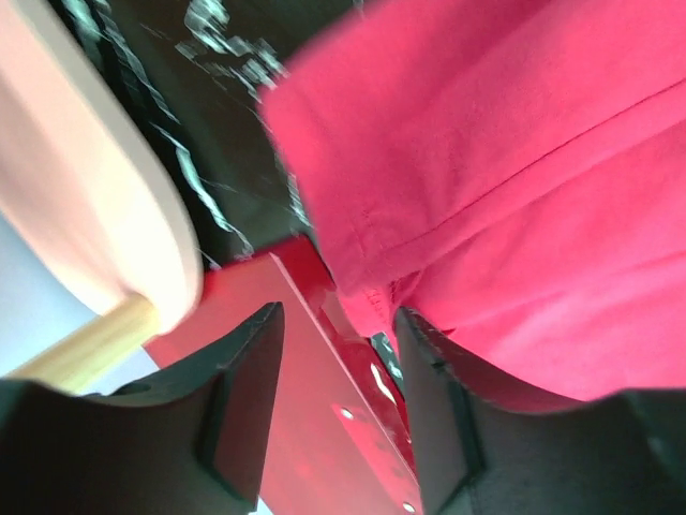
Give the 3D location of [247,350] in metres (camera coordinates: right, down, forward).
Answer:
(-0.023, 0.021, 0.097)

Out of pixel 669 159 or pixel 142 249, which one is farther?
pixel 142 249

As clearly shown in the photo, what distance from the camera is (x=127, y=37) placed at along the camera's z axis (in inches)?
7.99

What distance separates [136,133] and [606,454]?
0.232 m

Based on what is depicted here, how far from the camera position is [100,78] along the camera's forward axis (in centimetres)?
20.6

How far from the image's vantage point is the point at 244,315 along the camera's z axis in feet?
0.872

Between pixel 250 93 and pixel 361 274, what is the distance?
9.6cm

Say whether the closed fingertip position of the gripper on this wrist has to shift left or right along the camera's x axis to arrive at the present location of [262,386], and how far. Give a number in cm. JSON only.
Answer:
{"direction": "left", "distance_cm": 2.0}

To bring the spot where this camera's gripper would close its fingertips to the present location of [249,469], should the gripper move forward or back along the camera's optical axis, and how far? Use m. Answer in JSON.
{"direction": "back", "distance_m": 0.052}

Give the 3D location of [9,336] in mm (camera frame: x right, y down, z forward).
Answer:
(-251, 56, 309)

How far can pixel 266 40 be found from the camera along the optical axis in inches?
6.64

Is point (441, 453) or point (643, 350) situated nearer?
point (441, 453)

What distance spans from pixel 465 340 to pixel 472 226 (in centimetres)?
6.5

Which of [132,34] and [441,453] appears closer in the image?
[441,453]

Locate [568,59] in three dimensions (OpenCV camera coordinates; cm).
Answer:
(6.4, -5.8, 11.9)

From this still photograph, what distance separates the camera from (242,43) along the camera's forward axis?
175 millimetres

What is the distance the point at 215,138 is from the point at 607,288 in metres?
0.185

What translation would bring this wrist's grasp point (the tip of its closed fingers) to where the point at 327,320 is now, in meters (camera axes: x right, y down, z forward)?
(-0.007, 0.012, 0.073)

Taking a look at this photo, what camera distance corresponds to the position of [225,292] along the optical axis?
263 millimetres

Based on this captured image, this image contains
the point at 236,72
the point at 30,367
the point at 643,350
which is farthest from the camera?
the point at 30,367

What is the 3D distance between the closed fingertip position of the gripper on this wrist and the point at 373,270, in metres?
0.024

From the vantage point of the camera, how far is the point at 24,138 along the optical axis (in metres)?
0.240

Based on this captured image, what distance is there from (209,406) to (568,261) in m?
0.129

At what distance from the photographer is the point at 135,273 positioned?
257 mm

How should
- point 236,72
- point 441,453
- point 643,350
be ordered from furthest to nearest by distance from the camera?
point 236,72
point 643,350
point 441,453

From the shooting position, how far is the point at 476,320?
173mm

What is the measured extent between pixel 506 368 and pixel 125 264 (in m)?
0.225
